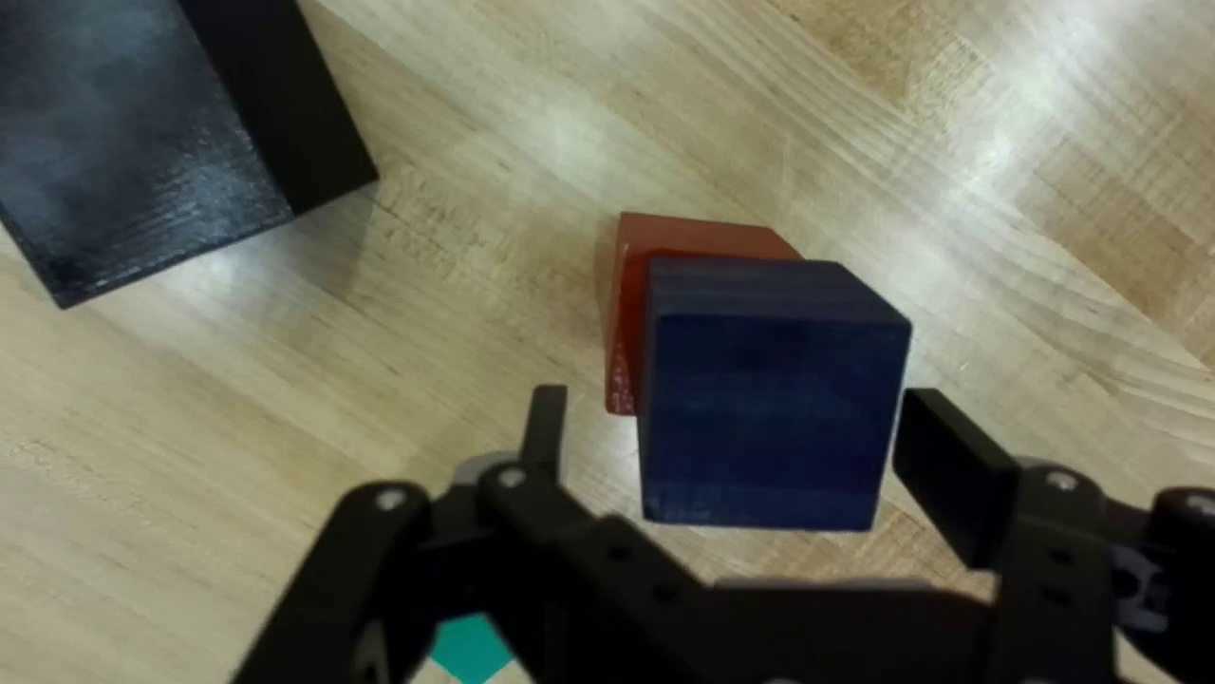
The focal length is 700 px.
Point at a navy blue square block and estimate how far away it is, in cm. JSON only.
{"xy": [778, 343], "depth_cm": 13.7}
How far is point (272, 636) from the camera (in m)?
0.08
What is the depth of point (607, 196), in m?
0.22
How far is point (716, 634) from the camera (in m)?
0.07
